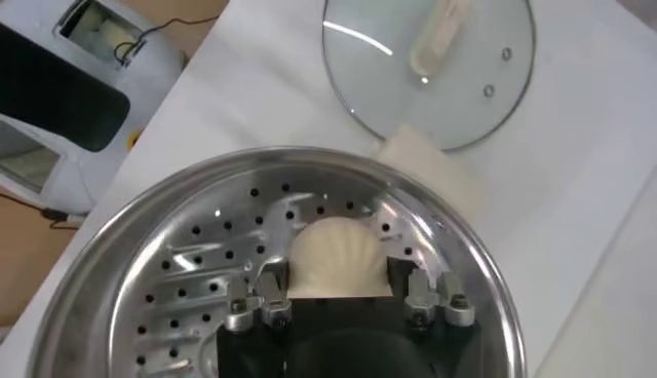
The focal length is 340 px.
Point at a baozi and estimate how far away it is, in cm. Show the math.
Pixel: (337, 259)
Edges: (290, 258), (386, 256)
Apparent size = √((386 − 290)² + (258 − 256)²) = 96 px
True size ≈ 6.6 cm
Distance = focal length × true size ÷ apparent size = 340 × 6.6 ÷ 96 = 23.4 cm
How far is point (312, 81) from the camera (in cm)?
41.2
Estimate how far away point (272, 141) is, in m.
0.408
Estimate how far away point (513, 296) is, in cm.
43.3
